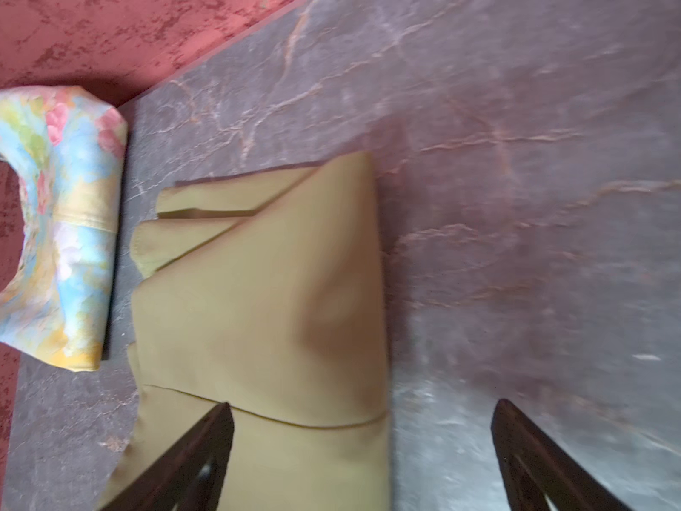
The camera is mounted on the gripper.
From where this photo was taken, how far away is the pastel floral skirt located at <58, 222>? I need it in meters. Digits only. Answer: 0.273
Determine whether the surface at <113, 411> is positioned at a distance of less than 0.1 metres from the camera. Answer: No
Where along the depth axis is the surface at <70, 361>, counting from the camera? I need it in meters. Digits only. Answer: 0.264
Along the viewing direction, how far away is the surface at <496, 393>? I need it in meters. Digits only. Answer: 0.117
